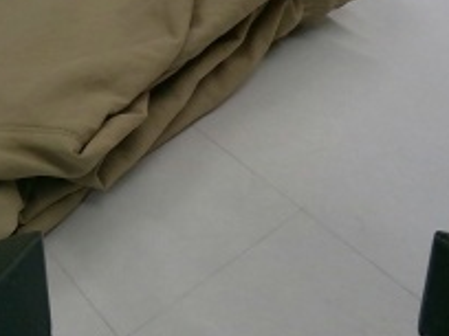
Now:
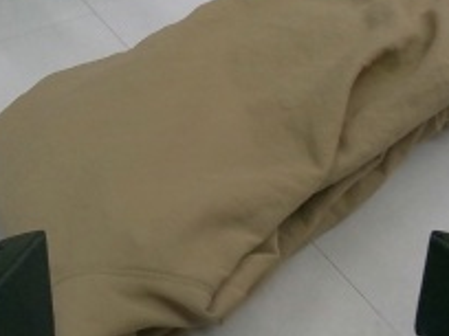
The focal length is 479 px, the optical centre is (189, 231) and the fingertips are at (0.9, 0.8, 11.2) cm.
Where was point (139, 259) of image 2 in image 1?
[9, 117]
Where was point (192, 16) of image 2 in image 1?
out of view
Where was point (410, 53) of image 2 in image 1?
out of view
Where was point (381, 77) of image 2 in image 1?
out of view
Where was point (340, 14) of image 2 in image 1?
out of view
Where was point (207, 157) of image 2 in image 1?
[75, 40]
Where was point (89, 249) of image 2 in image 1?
out of view
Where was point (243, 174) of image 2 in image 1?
[107, 49]
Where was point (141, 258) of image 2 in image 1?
[11, 115]
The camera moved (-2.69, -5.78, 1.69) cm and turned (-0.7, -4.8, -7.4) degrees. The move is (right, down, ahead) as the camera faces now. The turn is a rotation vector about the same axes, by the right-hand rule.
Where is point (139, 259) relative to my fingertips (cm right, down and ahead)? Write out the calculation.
In image 1: (9, 117)
Lens distortion: small
With the camera's turn undone = (9, 117) rotated by (0.7, 4.8, 7.4) degrees = (69, 95)
Shift in y = 95 - 259 = -164 px
Pixels from centre = 95 - 231 = -136 px
Depth = (focal length * move down - pixels from centre * move ahead) / shift = (479 * (-5.78) - (-136) * 1.69) / (-164) = (-2768.62 - (-229.84)) / (-164) = -2538.78 / (-164) = 15.5 cm
Right of the camera = (x - centre x) * depth / focal length = (139 - 189) * 15.5 / 479 = -1.6 cm
Down from the camera = (y - centre y) * depth / focal length = (259 - 231) * 15.5 / 479 = 0.9 cm
Offset = (right, down, depth) - fingertips = (-1.6, 0.9, 15.5) - (0.9, 0.8, 11.2) = (-2.5, 0.1, 4.3) cm
If I closed now, would that point be between the fingertips? no
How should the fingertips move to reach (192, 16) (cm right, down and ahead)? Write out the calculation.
In image 1: out of view, so can't triangulate
Depth by eye ≈ 24.9 cm
Right of the camera = (x - centre x) * depth / focal length = (192 - 189) * 24.9 / 479 = 0.2 cm
Down from the camera = (y - centre y) * depth / focal length = (16 - 231) * 24.9 / 479 = -11.2 cm
Offset = (right, down, depth) - fingertips = (0.2, -11.2, 24.9) - (0.9, 0.8, 11.2) = (-0.7, -12.0, 13.7) cm
If I closed now, would that point be between the fingertips? no
